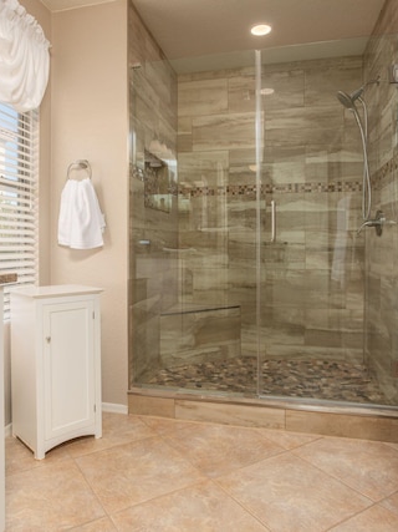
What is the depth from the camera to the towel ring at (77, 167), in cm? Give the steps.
Edge pixels: (66, 170), (91, 170)
Actual span parallel to the image plane ≈ 16.2 cm
Span in the image = 91 − 66 = 25 px
Focal length ≈ 370 px
Distance = focal length × actual span / span in the image = 370 × 16.2 / 25 = 239.8 cm
